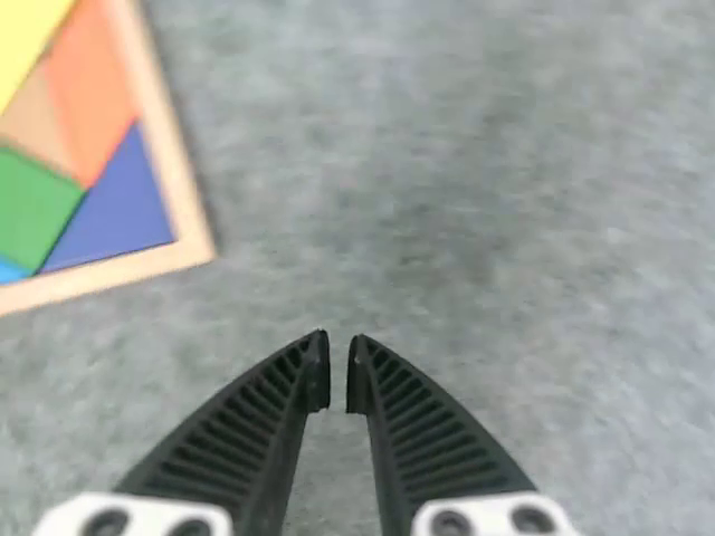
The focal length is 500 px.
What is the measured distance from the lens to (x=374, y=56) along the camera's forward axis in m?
0.205

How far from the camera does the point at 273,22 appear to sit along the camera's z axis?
0.200 metres

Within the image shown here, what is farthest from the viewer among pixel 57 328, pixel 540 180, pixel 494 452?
pixel 540 180

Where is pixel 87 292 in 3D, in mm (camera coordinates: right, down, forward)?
(-100, 8, 181)

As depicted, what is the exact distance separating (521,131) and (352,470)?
15.6 centimetres

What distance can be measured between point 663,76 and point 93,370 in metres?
0.265

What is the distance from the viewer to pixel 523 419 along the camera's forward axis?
0.692ft

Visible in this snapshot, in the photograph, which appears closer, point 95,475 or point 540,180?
point 95,475

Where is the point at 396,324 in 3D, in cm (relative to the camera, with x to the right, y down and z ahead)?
(1.1, 2.3, 20.5)

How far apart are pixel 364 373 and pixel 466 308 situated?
4.06 inches

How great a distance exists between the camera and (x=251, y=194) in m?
0.198

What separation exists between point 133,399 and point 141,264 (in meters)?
0.052

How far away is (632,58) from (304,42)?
0.468ft

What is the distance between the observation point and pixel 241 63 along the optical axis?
7.82 inches

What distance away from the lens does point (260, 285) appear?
0.649ft

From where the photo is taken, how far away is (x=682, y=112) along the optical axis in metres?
0.224

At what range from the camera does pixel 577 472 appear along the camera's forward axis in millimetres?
213

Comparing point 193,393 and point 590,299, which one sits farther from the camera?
point 590,299

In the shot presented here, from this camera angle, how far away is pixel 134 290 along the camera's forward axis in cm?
19.2

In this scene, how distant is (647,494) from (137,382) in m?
0.217

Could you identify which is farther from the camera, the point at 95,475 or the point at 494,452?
the point at 95,475

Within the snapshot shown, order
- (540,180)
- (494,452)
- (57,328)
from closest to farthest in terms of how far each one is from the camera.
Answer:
1. (494,452)
2. (57,328)
3. (540,180)

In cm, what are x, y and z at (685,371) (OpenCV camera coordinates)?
(13.9, 4.5, 22.3)
